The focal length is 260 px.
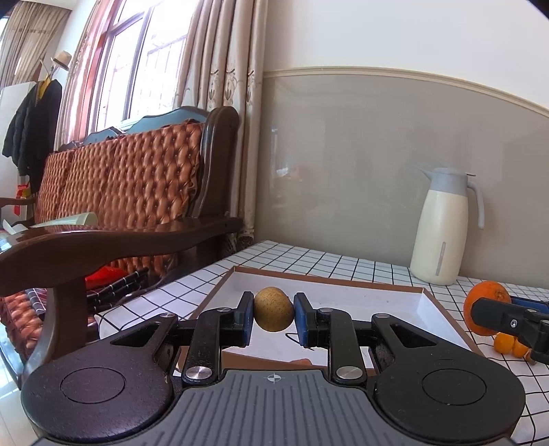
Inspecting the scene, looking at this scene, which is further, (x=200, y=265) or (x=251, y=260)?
(x=200, y=265)

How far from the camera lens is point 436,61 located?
1.690 feet

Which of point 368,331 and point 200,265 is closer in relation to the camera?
point 368,331

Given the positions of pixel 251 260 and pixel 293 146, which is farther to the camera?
pixel 293 146

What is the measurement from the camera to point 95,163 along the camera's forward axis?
896 mm

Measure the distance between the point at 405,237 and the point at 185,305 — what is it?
58.6cm

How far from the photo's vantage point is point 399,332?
84mm

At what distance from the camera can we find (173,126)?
712 millimetres

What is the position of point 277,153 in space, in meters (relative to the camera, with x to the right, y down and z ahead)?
(0.008, -0.262, 0.770)

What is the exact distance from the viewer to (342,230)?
0.725 m

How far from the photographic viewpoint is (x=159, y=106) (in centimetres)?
110.1

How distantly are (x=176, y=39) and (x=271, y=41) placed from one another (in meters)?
0.726

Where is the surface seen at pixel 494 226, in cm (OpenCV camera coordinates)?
(62.7, -3.2, 52.9)

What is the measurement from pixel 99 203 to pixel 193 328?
100.3 centimetres

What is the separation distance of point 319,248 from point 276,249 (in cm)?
14.7

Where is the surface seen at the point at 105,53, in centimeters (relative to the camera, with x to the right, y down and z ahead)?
(-129.6, -141.9, 125.2)

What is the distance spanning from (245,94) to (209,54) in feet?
0.761

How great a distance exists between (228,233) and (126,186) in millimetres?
415

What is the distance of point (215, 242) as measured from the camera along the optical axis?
708mm

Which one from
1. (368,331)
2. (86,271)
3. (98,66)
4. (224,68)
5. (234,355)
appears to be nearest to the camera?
(368,331)

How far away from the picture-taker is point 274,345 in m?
0.293

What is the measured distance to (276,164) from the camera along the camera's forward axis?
777 mm

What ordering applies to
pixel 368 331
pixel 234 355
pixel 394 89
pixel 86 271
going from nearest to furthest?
1. pixel 368 331
2. pixel 234 355
3. pixel 86 271
4. pixel 394 89
